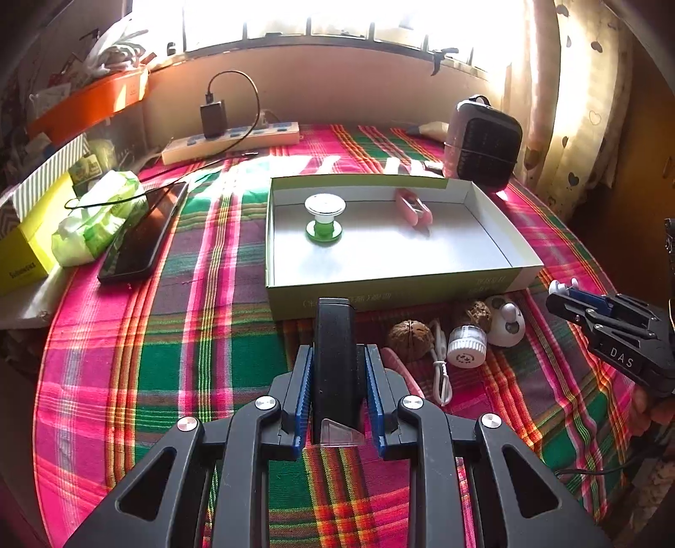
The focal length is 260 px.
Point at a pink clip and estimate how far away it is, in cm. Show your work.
Pixel: (414, 207)
Edge pixels: (395, 189), (429, 228)
Size in the image = sqrt((429 - 395)^2 + (228 - 189)^2) = 52 px
Actual size: about 5.4 cm
Depth = focal length * actual size / size in the image = 260 * 5.4 / 52 = 27.0 cm
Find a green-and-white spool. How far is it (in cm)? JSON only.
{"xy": [324, 217], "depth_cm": 21.2}
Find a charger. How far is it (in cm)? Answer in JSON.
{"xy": [213, 119], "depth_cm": 33.9}
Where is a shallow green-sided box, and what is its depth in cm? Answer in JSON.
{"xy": [380, 291], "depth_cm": 16.5}
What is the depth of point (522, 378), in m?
0.15
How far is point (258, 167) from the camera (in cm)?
32.3
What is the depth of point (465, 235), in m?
0.25
